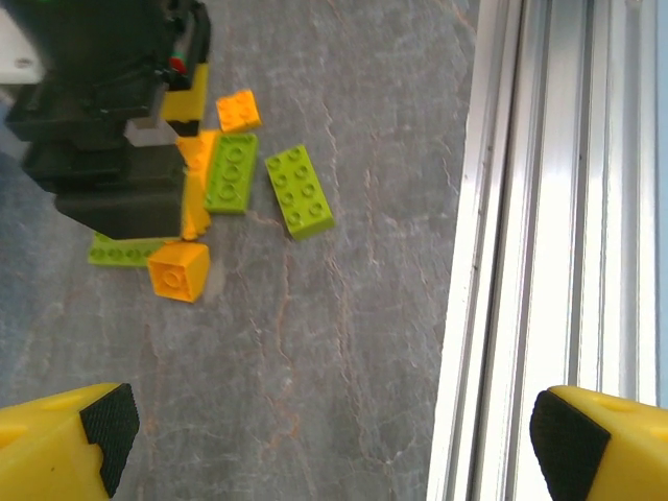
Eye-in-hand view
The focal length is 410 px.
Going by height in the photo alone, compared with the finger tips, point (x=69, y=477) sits lower.
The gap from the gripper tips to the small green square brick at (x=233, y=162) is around 26 cm.
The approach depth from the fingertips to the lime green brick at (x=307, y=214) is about 20 cm.
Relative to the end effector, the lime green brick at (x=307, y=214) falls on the left.
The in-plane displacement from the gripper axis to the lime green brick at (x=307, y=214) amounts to 2 cm left and 3 cm down.
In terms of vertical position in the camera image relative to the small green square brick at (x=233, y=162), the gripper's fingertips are further down.
